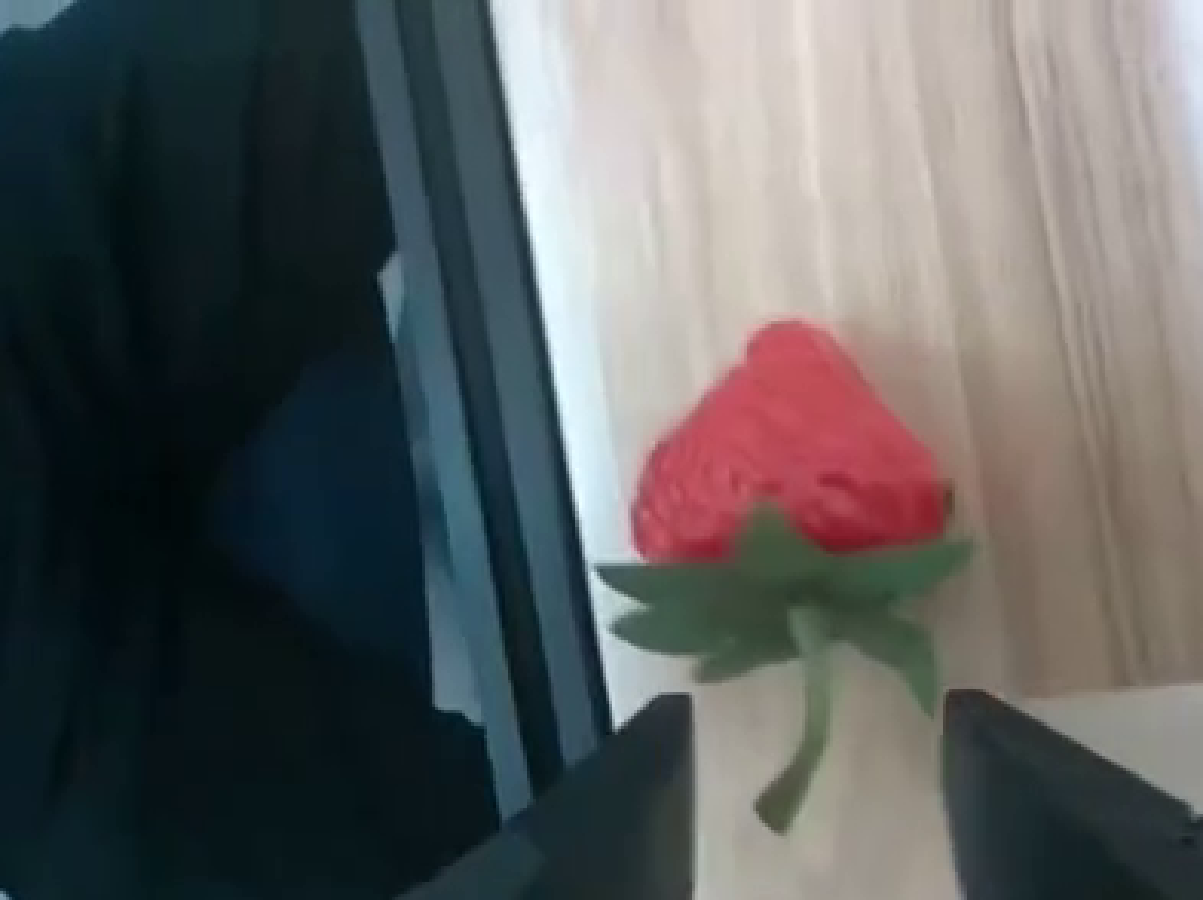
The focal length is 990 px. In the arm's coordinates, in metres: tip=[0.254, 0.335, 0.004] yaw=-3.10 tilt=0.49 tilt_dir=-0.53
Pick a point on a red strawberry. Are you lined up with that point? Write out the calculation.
Red strawberry: at (788, 460)
Going straight down, the gripper lands at: (849, 701)
Gap right in the picture ≈ 0.003 m
Gap up in the picture ≈ 0.029 m
Picture right, in the arm's axes = (cos(yaw), sin(yaw)) = (cos(-3.10), sin(-3.10)) = (-0.999, -0.042)
Picture up, in the arm's axes = (-sin(yaw), cos(yaw)) = (0.042, -0.999)
Move = gap right × picture right + gap up × picture up = 0.003 × (-0.999, -0.042) + 0.029 × (0.042, -0.999) = (-0.002, -0.029) m
Target = tip + move = (0.254, 0.335) + (-0.002, -0.029) = (0.252, 0.306) m
Distance to move = √((-0.002)² + (-0.029)²) = 0.029 m
Lined up (within 0.02 m)? 0.029 ≥ 0.02, so no
